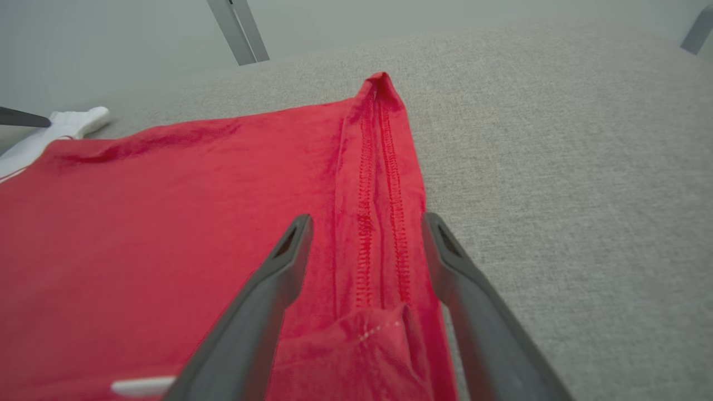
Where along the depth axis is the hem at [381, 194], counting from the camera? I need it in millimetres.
~137 millimetres.
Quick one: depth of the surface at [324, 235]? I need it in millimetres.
~130 millimetres.
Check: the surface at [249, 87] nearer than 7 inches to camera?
No.
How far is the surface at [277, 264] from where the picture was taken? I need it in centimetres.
~8.1 centimetres.
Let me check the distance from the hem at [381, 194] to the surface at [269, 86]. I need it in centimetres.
~17.8 centimetres.
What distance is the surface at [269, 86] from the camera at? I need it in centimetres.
~25.1 centimetres.
